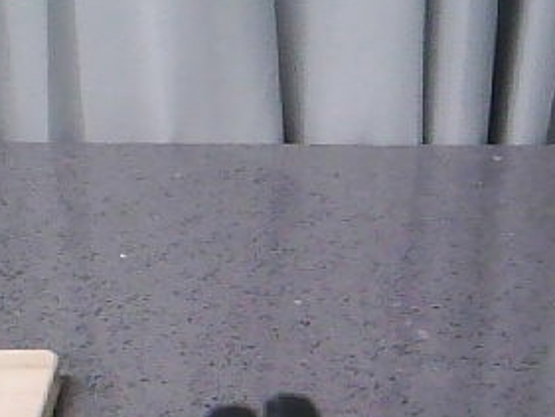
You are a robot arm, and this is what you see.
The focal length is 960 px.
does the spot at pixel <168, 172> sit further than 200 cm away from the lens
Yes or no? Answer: No
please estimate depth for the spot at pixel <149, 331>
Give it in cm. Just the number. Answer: 50.5
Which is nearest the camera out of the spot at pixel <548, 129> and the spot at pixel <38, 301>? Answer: spot at pixel <38, 301>
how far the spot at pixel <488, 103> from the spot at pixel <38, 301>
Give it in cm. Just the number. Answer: 39.5
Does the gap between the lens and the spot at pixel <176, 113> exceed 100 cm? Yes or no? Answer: No
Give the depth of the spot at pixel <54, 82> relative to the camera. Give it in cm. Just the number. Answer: 76.5
